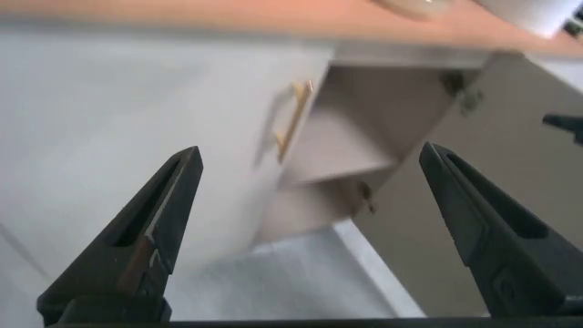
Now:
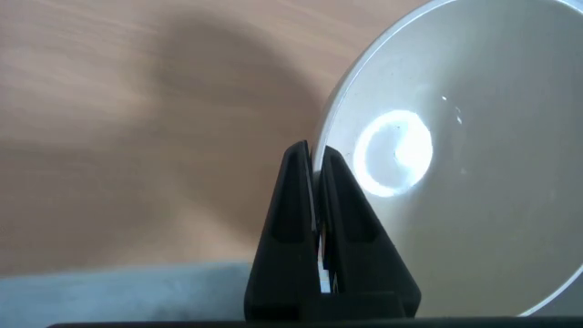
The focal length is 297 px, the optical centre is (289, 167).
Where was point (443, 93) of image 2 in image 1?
out of view
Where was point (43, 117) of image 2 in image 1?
out of view
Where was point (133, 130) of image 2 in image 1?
out of view
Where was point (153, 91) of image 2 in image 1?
out of view
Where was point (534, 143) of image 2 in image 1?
out of view
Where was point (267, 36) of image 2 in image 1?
out of view
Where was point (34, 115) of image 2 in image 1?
out of view
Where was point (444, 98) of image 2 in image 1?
out of view
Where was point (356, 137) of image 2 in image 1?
out of view
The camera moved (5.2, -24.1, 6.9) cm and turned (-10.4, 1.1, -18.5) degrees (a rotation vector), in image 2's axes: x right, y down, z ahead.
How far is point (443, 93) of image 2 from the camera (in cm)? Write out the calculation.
In image 1: out of view, so can't triangulate
Depth by eye ~ 15.6 cm
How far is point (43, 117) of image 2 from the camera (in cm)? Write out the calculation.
In image 1: out of view, so can't triangulate
Depth by eye ~ 14.4 cm
